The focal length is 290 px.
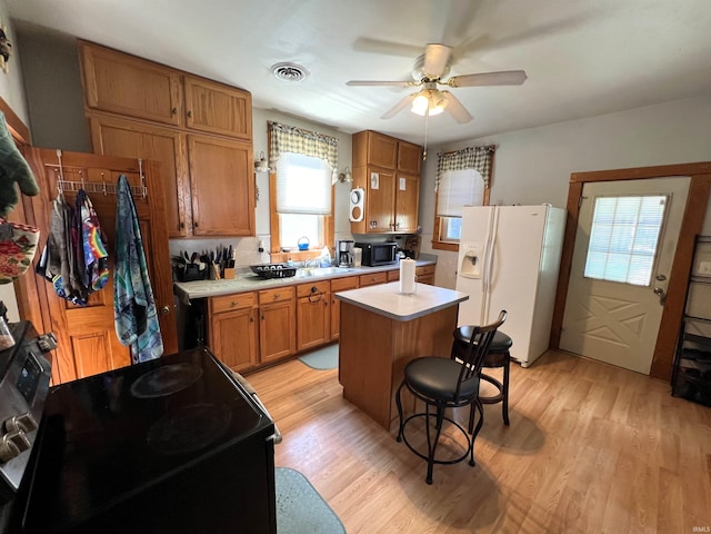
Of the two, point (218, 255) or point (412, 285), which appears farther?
point (218, 255)

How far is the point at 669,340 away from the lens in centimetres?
272

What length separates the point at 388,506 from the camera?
1.54m

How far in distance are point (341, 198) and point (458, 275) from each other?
5.75ft

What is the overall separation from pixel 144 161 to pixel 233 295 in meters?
1.15

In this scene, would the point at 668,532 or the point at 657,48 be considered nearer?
the point at 668,532

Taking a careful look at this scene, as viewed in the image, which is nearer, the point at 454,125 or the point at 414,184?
the point at 454,125

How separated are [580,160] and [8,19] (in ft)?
14.9

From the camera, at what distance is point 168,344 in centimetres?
213

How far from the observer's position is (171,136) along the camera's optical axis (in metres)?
2.25

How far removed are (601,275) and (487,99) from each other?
84.7 inches

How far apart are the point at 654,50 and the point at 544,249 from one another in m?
1.53

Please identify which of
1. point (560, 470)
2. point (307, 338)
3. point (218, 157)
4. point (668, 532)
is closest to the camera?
point (668, 532)

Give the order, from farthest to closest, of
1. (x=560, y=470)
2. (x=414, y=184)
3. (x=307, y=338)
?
1. (x=414, y=184)
2. (x=307, y=338)
3. (x=560, y=470)

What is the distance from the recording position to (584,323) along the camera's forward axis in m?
3.18

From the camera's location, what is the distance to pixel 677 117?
8.37ft

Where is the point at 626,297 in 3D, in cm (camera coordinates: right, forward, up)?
(270, 293, -31)

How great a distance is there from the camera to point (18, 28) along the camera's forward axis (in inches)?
70.0

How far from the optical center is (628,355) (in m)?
2.94

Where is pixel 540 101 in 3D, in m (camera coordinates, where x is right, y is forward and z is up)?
(1.66, 2.62, 1.48)

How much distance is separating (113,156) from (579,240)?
13.8ft

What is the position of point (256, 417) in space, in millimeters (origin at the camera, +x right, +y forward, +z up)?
(-287, 847, -435)

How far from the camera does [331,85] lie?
2.39 meters
